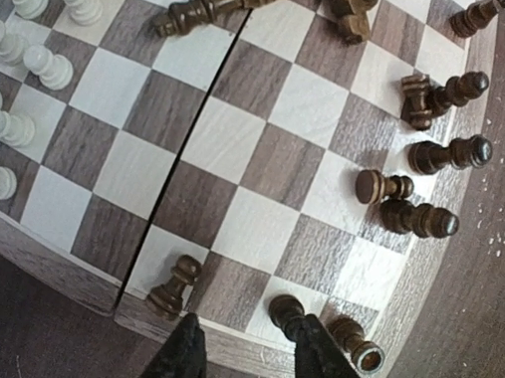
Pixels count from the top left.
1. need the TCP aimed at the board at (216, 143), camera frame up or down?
up
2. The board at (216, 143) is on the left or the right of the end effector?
left
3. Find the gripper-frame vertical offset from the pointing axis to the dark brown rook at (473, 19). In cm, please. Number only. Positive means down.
-9.5
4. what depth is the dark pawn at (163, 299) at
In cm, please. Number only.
12.9
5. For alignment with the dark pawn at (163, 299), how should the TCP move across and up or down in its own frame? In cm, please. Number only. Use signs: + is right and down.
(-3.6, 2.1)
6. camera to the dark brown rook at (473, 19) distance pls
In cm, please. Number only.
14.5
